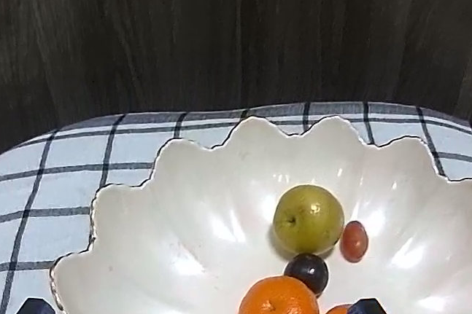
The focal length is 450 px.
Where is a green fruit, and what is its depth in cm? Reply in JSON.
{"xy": [308, 219], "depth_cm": 28.0}
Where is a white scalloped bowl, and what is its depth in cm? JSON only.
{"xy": [462, 274], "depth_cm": 26.0}
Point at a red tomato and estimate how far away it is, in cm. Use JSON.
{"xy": [354, 239], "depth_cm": 29.8}
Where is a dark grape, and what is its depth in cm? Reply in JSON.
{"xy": [306, 272], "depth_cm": 26.8}
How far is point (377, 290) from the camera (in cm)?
28.2
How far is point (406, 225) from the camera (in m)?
0.298
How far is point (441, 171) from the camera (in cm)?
36.9
